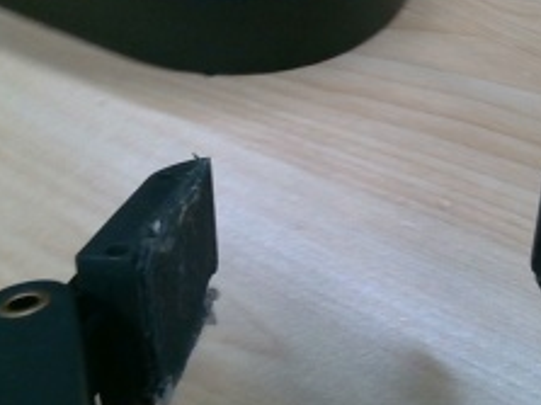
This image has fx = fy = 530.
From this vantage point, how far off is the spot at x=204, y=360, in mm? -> Approx. 122 millimetres.
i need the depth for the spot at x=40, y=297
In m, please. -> Approx. 0.070 metres.
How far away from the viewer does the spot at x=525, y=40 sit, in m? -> Approx. 0.176 metres.
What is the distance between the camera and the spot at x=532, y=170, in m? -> Approx. 0.147 metres.
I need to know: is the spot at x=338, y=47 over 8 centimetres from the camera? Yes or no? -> Yes.
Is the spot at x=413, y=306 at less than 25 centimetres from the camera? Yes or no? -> Yes.
